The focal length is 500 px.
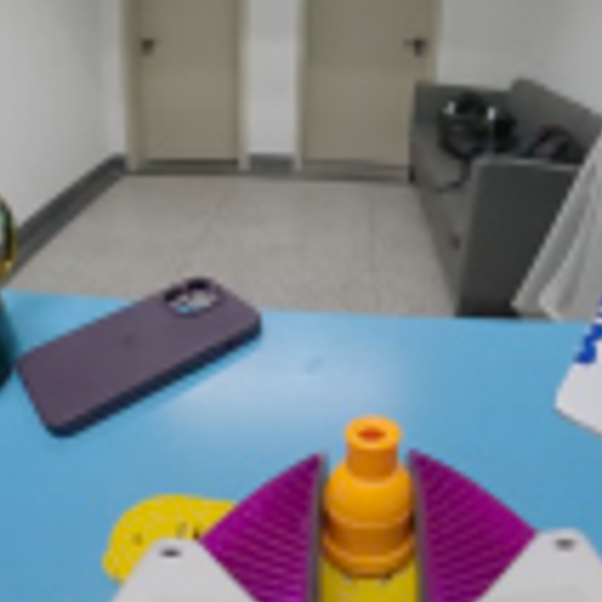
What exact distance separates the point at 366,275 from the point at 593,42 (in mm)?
1621

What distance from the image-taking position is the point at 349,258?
2.289 metres

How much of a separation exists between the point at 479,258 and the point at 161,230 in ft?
5.458

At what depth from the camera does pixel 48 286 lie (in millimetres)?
2058

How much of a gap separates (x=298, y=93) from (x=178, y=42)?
950 mm

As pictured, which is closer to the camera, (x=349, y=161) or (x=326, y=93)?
(x=326, y=93)

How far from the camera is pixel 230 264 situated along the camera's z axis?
7.319ft

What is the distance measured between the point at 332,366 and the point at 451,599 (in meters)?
0.231

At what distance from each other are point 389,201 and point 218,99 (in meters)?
1.416

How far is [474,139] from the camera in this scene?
91.22 inches

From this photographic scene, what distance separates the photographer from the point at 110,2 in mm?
2779

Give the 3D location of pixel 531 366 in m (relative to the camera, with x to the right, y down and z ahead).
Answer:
(0.152, 0.046, 0.305)

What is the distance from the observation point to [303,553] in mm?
104

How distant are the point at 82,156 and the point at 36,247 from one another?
2.873 ft

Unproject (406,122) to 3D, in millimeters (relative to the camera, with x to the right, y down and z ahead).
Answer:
(707, -1225, 3202)

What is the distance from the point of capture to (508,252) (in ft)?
5.110

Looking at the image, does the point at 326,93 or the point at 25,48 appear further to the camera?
the point at 326,93

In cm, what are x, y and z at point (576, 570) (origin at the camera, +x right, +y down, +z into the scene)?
(5.4, 5.7, 7.8)

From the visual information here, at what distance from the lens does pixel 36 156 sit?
2.410m

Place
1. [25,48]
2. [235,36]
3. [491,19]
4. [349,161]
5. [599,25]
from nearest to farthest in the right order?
[599,25], [25,48], [491,19], [235,36], [349,161]

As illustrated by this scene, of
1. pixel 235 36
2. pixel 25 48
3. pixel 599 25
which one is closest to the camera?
pixel 599 25

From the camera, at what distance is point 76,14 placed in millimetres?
2501

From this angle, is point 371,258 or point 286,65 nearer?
point 371,258
